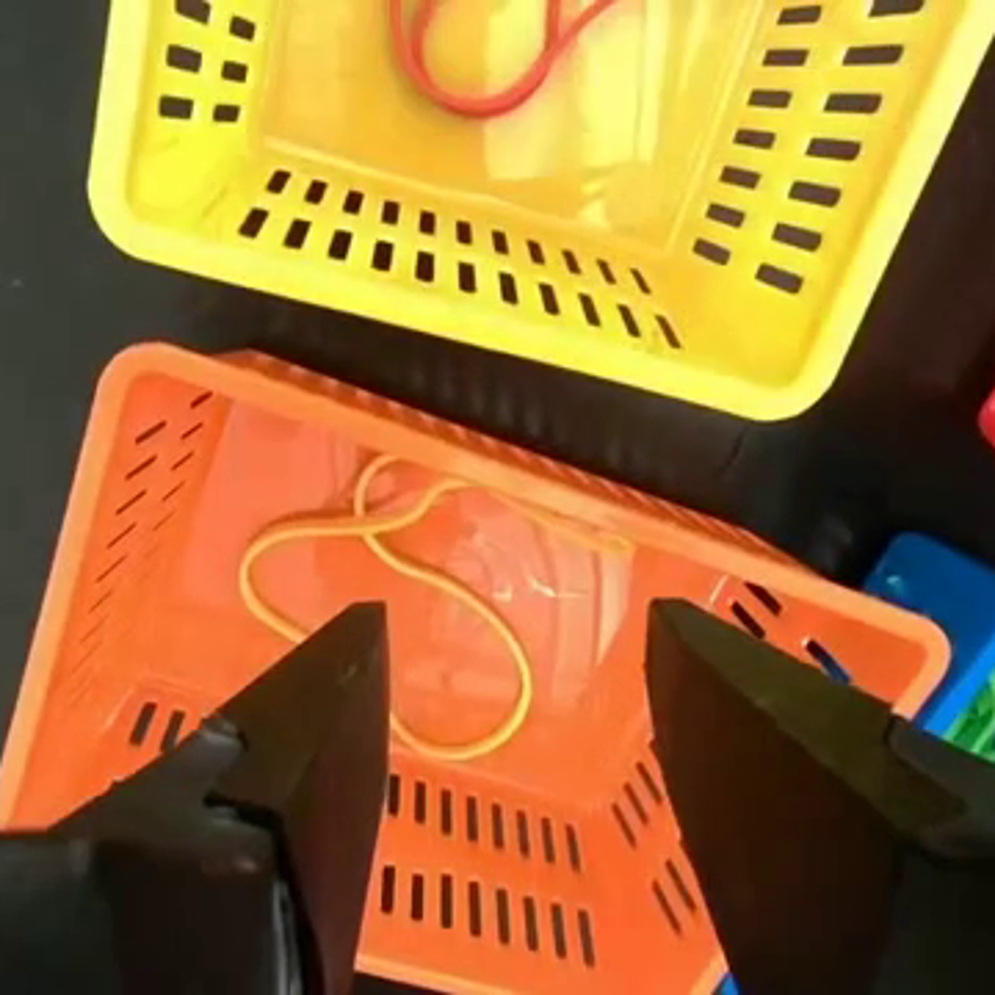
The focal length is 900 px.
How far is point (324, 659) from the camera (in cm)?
8.8
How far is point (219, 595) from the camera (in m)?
0.209
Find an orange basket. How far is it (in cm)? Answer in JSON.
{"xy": [529, 888], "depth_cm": 21.3}
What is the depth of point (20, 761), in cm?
16.0
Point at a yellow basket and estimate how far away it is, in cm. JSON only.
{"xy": [634, 233], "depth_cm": 17.9}
